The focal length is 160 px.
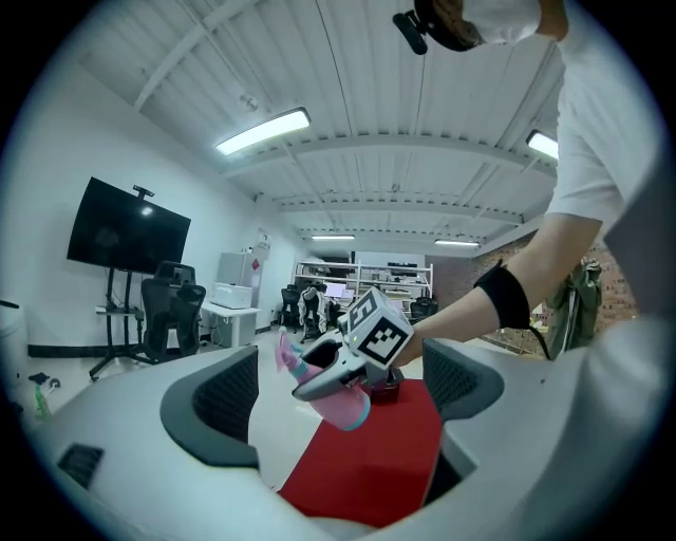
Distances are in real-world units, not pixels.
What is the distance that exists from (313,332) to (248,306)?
1608mm

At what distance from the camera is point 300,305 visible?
2835mm

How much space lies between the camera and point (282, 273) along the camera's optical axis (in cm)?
360.3

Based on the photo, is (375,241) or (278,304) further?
(375,241)

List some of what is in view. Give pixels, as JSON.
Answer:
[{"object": "cloth", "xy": [370, 469]}, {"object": "bottle", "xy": [345, 407]}]

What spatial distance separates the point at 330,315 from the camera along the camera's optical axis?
2.84m

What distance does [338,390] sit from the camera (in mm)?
186

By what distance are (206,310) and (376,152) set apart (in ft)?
8.37

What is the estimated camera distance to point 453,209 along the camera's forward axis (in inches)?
95.13

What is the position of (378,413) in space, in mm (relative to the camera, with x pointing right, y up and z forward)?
(118, -437, 378)

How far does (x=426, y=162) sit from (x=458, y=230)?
7.556 ft

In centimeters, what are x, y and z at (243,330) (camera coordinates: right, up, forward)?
(-141.6, -89.3, 205.3)

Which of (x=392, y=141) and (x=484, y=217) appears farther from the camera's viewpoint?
(x=484, y=217)

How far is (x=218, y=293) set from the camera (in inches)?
57.85

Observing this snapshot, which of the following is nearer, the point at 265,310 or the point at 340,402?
the point at 340,402

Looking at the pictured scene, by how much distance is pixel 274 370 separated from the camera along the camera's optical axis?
5.374ft

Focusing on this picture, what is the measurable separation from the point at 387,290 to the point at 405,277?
59.9 cm

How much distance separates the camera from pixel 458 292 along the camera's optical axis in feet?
13.65
